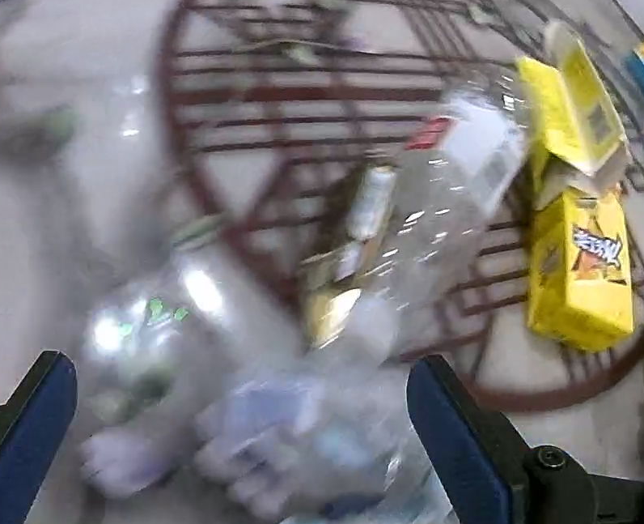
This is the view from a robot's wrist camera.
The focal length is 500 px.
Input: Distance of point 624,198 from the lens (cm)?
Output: About 34.6 centimeters.
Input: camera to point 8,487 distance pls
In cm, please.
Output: About 6.8 centimeters.
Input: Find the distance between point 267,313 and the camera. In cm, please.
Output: About 22.2 centimeters.
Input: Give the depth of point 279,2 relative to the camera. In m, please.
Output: About 0.321 meters.
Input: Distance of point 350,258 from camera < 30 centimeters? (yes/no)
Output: Yes.
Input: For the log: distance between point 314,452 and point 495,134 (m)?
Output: About 0.168 meters.
